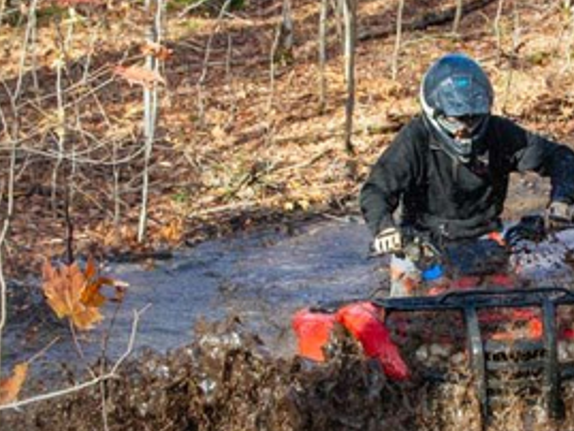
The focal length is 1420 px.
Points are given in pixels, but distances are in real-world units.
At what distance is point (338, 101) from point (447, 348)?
14.5 meters

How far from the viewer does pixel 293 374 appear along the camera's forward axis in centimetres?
783

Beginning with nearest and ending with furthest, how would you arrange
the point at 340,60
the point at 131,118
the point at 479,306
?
the point at 479,306
the point at 131,118
the point at 340,60

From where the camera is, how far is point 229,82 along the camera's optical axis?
920 inches

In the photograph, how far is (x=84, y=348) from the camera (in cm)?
1159

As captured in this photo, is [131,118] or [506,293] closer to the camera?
[506,293]

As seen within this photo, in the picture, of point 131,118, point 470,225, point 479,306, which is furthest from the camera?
point 131,118

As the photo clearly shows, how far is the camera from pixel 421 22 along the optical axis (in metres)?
28.1

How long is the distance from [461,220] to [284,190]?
28.1 feet

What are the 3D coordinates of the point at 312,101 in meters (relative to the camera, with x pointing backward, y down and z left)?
(-22.01, -1.76, -0.41)

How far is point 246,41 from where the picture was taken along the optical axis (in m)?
26.8

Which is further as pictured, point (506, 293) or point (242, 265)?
point (242, 265)

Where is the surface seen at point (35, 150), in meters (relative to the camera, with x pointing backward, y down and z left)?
(-10.17, -0.45, 1.73)

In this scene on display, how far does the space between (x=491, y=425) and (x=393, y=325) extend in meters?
0.76

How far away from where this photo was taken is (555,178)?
8.69 m

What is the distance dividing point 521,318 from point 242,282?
693 centimetres

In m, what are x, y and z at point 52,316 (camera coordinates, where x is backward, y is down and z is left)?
(-12.86, 0.89, 2.04)

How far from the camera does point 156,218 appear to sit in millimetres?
16517

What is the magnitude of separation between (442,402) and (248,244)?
27.8 feet

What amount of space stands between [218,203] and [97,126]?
3.51 m

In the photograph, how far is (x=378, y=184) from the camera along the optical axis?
28.2ft

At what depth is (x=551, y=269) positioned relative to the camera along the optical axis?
12609 millimetres
